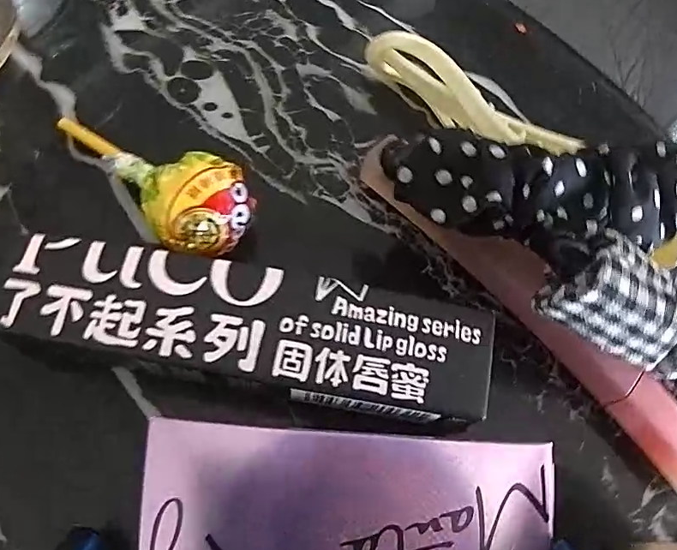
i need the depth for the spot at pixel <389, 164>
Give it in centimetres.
11.6 cm
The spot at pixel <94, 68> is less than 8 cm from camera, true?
no
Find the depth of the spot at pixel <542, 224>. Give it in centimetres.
11.1 cm
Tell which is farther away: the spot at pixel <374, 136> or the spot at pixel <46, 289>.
the spot at pixel <374, 136>
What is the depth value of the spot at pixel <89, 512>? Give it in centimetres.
10.5 cm
